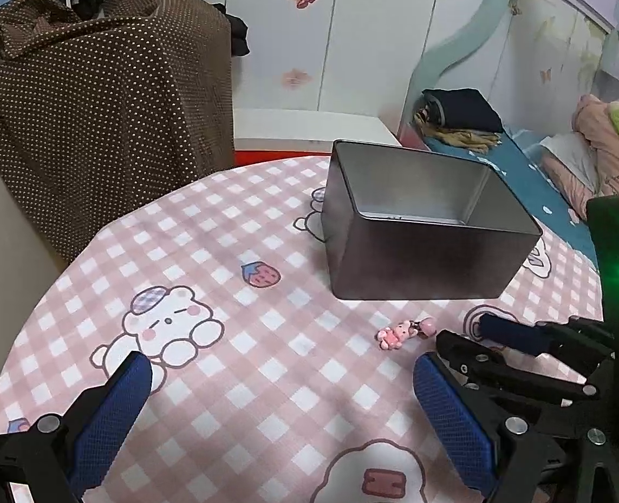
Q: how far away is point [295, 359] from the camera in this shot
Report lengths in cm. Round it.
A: Maybe 18 centimetres.
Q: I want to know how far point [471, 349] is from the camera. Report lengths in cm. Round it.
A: 16 centimetres.
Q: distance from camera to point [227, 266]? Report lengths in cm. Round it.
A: The camera is 22 centimetres from point [227, 266].
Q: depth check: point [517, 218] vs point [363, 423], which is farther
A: Point [517, 218] is the farther one.
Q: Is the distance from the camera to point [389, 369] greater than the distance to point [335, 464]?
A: yep
